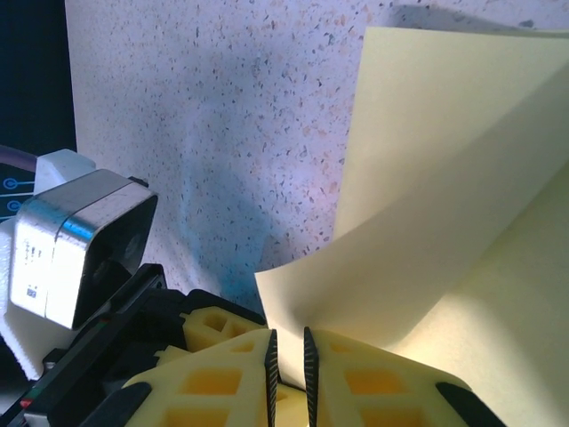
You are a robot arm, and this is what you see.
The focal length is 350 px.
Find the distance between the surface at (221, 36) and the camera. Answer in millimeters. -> Its depth is about 180 millimeters.
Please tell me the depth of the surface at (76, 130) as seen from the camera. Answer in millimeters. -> Approximately 519 millimeters.
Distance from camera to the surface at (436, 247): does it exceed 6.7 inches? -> no
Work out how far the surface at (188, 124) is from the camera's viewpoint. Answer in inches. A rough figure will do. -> Its depth is about 9 inches.
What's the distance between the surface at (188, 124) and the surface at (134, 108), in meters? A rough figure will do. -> I'd say 0.11 meters.
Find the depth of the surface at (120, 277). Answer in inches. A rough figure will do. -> Maybe 5 inches.
